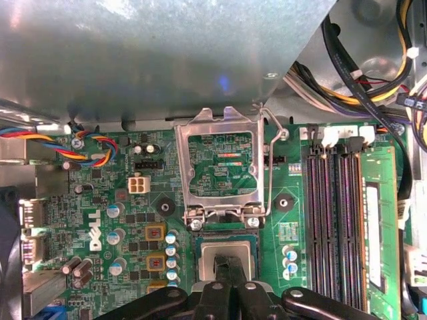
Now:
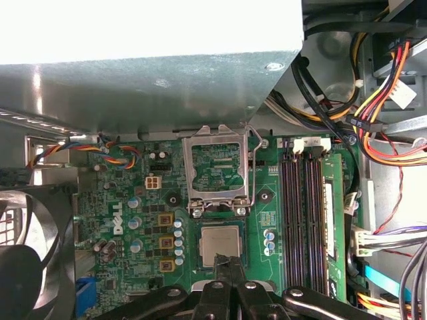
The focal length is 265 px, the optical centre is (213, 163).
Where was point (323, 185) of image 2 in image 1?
[363, 189]
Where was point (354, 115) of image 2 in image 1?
[409, 94]
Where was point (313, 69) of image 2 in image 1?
[345, 38]
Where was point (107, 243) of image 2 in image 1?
[80, 261]
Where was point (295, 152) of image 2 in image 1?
[325, 145]
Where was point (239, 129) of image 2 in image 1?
[250, 115]
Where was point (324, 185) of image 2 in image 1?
[364, 188]
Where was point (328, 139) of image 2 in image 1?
[371, 128]
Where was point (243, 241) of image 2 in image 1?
[256, 260]
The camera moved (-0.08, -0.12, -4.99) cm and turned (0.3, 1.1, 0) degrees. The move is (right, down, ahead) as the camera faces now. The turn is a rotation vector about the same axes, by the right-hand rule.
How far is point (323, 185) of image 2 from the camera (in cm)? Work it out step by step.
Same point in image 1: (363, 189)
Lens distortion: small
Without the rotation = (363, 189) rotated by (-0.3, -1.1, 0) degrees = (356, 190)
Parallax in x = 356 − 323 = 33 px
Pixels from centre = 356 − 213 = 143 px
Depth = (focal length × move right − pixels from centre × move ahead) ÷ parallax = (265 × (-0.08) − 143 × (-4.99)) ÷ 33 = (-21.2 − (-713.57)) ÷ 33 = 692.37 ÷ 33 = 21.0 cm
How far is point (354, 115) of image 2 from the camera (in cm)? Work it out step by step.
Same point in image 1: (409, 94)
Lens distortion: small
Without the rotation = (409, 94) rotated by (-0.3, -1.1, 0) degrees = (401, 96)
Parallax in x = 401 − 354 = 47 px
Pixels from centre = 401 − 213 = 188 px
Depth = (focal length × move right − pixels from centre × move ahead) ÷ parallax = (265 × (-0.08) − 188 × (-4.99)) ÷ 47 = (-21.2 − (-938.12)) ÷ 47 = 916.92 ÷ 47 = 19.5 cm
